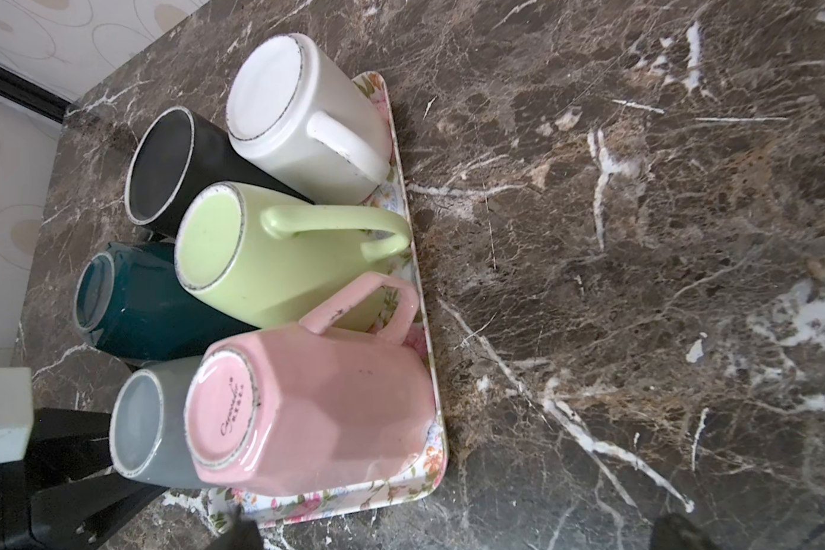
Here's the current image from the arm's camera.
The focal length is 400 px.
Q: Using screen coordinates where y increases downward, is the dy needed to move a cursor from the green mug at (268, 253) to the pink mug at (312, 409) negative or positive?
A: positive
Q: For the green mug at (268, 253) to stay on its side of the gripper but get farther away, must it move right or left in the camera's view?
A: left
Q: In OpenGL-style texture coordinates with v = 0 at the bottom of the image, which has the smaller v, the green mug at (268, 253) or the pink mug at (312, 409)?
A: the pink mug
